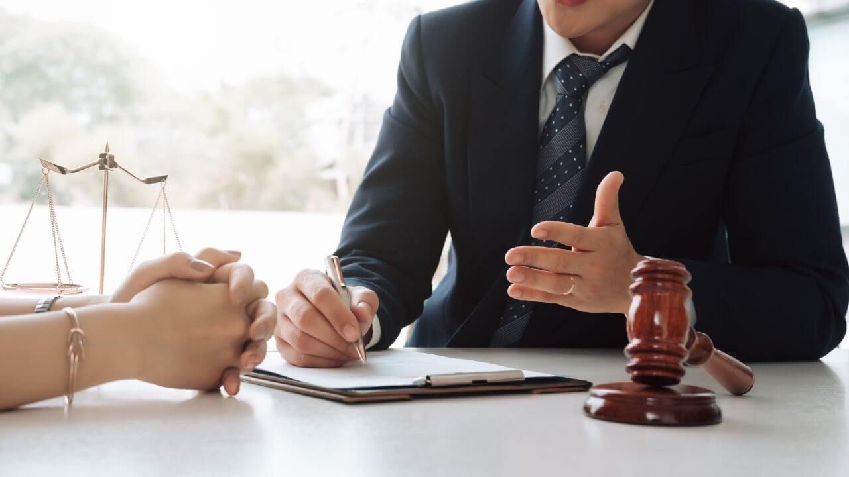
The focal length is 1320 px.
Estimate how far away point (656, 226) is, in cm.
162.6
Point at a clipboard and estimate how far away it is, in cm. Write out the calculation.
Location: (425, 384)
Edges: (242, 379), (591, 384)
Size in pixels = sqrt((591 - 242)**2 + (384 - 379)**2) = 349 px
True size ~ 30.1 cm
Distance from the camera = focal length * true size / size in pixels = 1320 * 30.1 / 349 = 113.8 cm
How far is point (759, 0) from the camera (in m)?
1.66
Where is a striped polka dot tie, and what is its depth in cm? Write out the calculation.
Location: (558, 167)
Edges: (508, 346), (589, 57)
Size in pixels = sqrt((589 - 508)**2 + (346 - 57)**2) = 300 px
True size ~ 37.2 cm
Distance from the camera = focal length * true size / size in pixels = 1320 * 37.2 / 300 = 163.7 cm
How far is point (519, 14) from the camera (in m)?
1.76
